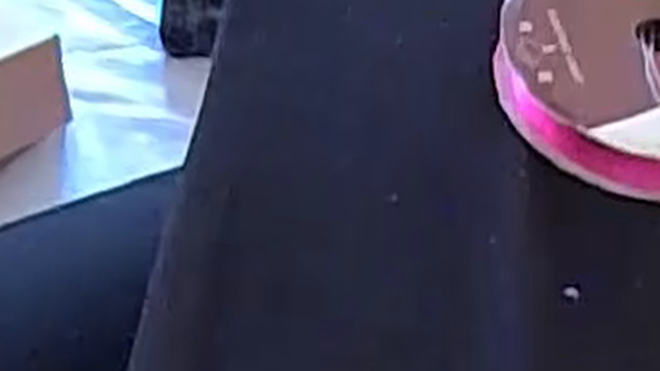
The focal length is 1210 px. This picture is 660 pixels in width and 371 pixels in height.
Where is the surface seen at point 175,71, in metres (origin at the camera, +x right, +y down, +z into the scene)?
(-0.143, -0.106, 1.123)

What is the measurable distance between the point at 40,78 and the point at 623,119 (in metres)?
0.743

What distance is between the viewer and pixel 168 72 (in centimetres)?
112.0

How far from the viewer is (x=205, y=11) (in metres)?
1.132

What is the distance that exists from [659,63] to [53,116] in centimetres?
72.2

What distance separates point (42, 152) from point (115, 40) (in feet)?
0.603

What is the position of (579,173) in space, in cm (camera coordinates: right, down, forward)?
(7.5, -0.3, 35.9)

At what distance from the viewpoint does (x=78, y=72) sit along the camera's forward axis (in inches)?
43.47

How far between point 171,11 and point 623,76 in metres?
0.858

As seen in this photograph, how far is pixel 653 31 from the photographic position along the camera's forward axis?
37.4 cm

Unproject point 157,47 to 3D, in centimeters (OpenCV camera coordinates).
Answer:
(-16.3, -13.0, 114.7)

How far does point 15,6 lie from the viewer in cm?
107.3

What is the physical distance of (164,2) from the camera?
1.174m

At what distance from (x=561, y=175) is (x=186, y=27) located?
2.731ft

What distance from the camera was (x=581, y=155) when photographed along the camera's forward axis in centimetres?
35.5

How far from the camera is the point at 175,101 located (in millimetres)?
1103

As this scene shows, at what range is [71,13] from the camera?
1.169m
